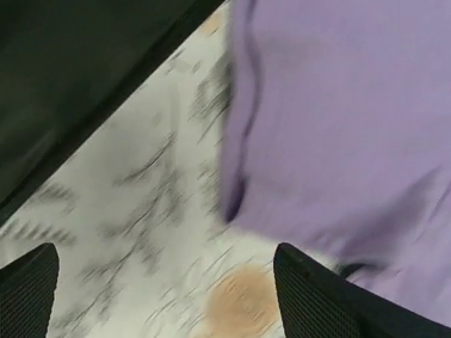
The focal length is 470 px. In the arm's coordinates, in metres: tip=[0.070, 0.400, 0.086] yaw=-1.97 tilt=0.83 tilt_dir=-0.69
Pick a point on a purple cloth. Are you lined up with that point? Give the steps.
Purple cloth: pixel (387, 140)
Spot straight below the gripper: (122, 222)
Error right in the image ~ 0.141 m
Error up in the image ~ 0.038 m
Image right, in the arm's axes = (cos(yaw), sin(yaw)) = (cos(-1.97), sin(-1.97)) = (-0.389, -0.921)
Image up, in the arm's axes = (-sin(yaw), cos(yaw)) = (0.921, -0.389)
Move = error right * image right + error up * image up = 0.141 * (-0.389, -0.921) + 0.038 * (0.921, -0.389) = (-0.020, -0.145) m
Goal = tip + move = (0.070, 0.400) + (-0.020, -0.145) = (0.050, 0.255) m
Distance to move = sqrt((-0.020)**2 + (-0.145)**2) = 0.146 m
Lined up (within 0.02 m)? 0.146 >= 0.02, so no
